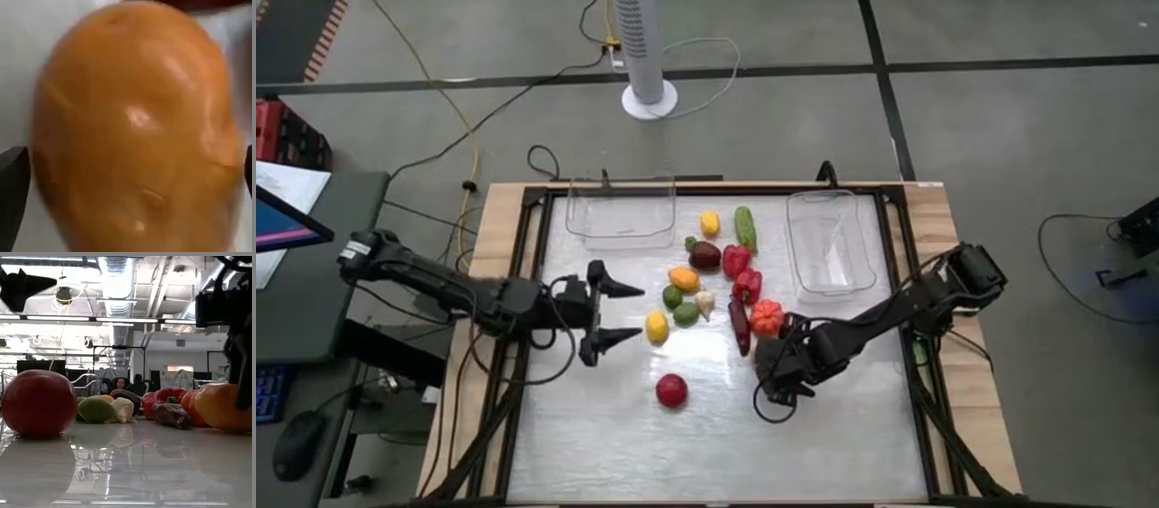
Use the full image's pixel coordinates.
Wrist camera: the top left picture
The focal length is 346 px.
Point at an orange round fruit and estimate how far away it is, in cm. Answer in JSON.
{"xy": [133, 138], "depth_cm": 9.0}
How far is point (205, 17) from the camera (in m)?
0.147
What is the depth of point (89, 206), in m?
0.095
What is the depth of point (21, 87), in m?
0.144
